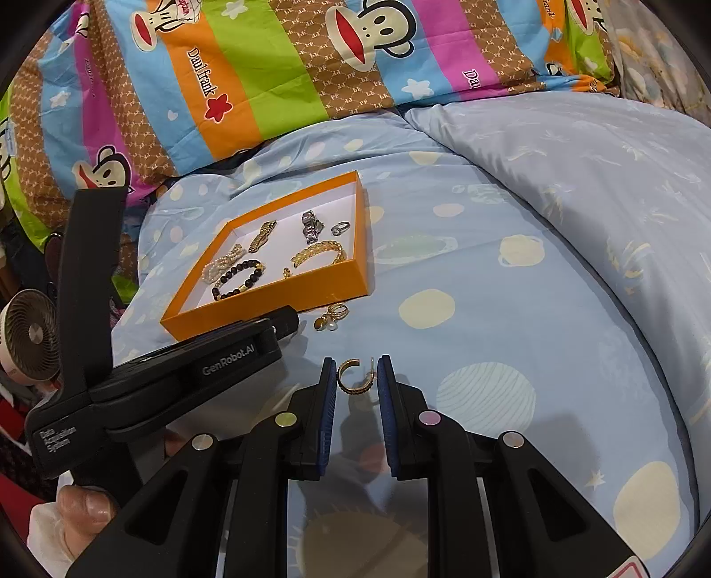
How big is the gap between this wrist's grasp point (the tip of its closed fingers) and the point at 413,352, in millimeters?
37

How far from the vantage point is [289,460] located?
0.213ft

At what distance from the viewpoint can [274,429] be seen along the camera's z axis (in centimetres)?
7.2

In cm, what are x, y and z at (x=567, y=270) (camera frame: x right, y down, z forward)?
(14.2, -2.0, 14.6)

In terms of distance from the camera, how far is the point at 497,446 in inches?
2.53

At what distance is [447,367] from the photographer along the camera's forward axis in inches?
5.35

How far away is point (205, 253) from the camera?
31.1 centimetres

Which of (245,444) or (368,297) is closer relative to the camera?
(245,444)

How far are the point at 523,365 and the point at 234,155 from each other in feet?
2.28

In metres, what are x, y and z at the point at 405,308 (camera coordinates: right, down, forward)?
(0.031, 0.006, 0.174)

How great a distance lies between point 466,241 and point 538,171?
103 mm

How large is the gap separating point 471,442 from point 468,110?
547 millimetres

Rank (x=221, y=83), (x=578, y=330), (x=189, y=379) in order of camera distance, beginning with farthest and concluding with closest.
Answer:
(x=221, y=83) → (x=578, y=330) → (x=189, y=379)

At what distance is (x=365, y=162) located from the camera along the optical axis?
1.293 feet

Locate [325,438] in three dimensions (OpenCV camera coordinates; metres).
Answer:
(-0.010, 0.042, 0.075)

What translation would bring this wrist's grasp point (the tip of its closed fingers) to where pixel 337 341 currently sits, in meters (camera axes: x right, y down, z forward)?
(-0.014, -0.009, 0.045)

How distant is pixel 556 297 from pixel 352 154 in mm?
385

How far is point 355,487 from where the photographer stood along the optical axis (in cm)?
10.6

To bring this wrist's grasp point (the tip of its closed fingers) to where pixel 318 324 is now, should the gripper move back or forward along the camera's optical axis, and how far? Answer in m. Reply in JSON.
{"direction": "forward", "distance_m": 0.059}

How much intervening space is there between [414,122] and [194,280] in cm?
49.0

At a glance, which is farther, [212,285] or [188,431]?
[212,285]

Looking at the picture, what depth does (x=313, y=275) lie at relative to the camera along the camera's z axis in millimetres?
184

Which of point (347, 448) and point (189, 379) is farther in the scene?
point (347, 448)

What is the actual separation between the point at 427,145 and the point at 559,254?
1.037ft

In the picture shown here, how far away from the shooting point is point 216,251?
1.089ft

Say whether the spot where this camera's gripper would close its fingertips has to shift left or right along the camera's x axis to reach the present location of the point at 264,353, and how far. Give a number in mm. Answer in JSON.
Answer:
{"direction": "left", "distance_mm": 44}

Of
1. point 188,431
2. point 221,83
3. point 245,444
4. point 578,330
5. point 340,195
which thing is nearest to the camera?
point 245,444
